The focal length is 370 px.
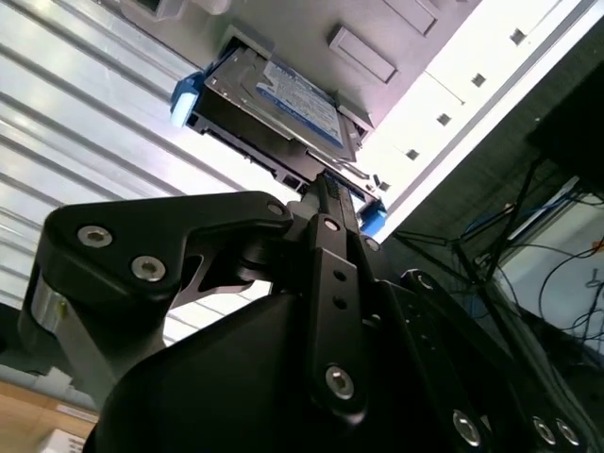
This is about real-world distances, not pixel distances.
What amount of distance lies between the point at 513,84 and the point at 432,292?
0.897ft

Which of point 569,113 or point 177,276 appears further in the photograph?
point 569,113

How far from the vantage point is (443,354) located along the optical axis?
0.08 metres

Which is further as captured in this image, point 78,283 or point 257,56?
point 257,56

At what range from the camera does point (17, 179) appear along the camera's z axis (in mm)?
355

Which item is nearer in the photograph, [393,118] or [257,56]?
[257,56]

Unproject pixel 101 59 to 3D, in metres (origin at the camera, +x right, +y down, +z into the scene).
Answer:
(-0.161, -0.133, 0.298)

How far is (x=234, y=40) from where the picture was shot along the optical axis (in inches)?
9.89

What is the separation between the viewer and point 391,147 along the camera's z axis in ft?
1.11

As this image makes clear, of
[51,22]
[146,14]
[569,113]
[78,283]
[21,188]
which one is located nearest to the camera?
[78,283]

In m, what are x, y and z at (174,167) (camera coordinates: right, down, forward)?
(-0.118, -0.053, 0.349)

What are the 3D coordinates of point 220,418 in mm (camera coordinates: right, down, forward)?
(-12, 30, 57)

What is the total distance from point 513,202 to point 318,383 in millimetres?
1425

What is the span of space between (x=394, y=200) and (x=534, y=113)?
101.5 centimetres

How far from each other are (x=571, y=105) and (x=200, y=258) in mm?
1310

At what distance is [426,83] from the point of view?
307mm

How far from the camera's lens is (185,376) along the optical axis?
6.0 cm

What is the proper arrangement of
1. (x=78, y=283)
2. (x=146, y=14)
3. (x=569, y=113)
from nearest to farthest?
(x=78, y=283)
(x=146, y=14)
(x=569, y=113)

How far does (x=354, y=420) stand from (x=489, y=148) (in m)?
1.29

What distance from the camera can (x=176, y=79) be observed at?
0.31 metres

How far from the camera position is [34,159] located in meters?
0.34

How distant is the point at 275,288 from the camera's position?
0.11 m

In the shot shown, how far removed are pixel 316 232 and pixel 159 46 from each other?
0.26 m
